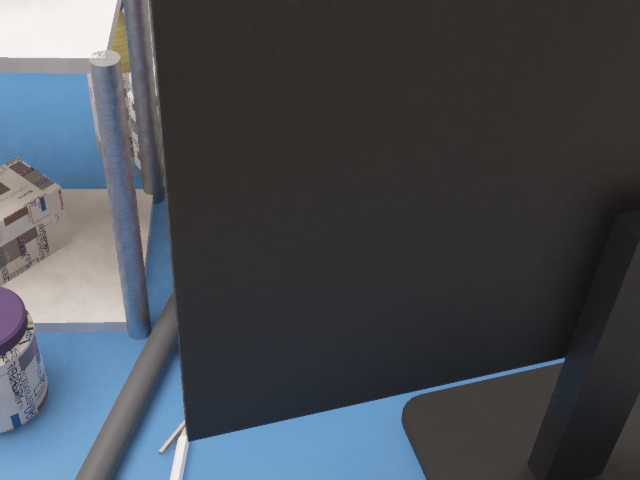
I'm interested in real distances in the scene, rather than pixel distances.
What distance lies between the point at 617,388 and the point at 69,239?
53.4cm

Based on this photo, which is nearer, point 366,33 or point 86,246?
point 366,33

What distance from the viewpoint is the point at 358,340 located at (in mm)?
561

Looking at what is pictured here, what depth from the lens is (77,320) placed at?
2.693 ft

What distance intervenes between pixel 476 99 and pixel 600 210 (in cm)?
13.8

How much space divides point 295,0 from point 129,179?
347mm

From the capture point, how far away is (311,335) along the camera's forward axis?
544 millimetres

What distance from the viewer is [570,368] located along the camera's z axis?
639 mm

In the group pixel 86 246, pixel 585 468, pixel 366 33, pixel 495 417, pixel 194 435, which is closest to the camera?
pixel 366 33

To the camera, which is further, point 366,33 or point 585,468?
point 585,468

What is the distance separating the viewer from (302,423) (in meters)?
0.765

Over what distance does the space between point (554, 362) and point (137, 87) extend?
47.2 cm

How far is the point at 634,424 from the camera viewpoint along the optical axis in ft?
2.524

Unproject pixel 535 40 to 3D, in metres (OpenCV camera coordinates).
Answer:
(0.106, -0.098, 0.444)

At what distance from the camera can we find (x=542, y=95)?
18.50 inches

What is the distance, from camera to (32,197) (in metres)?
0.834

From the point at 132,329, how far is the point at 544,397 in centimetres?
37.1

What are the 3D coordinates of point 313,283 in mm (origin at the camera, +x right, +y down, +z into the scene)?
(-4, 25, 514)

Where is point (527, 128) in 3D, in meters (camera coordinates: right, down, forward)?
(0.111, -0.060, 0.483)

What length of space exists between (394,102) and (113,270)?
49.8cm

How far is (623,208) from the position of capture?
553 mm

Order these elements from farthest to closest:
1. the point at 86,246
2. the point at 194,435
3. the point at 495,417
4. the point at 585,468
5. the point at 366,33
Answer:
the point at 86,246
the point at 495,417
the point at 585,468
the point at 194,435
the point at 366,33
